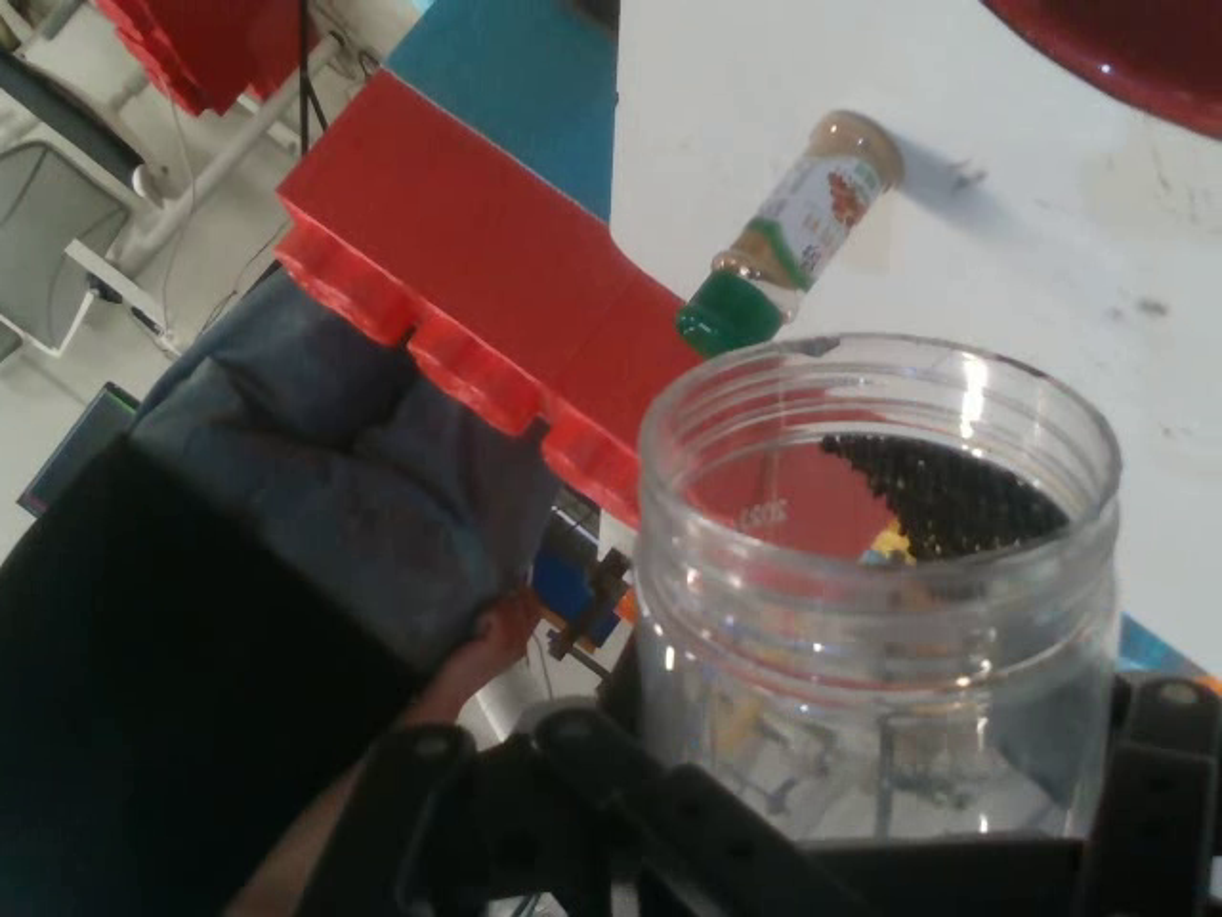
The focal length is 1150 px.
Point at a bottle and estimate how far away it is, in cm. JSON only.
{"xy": [757, 285], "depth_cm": 41.5}
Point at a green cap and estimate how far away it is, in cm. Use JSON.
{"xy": [728, 316], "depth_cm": 41.1}
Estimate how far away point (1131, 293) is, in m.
0.411
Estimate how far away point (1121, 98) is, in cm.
24.5
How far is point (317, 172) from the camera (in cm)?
99.7
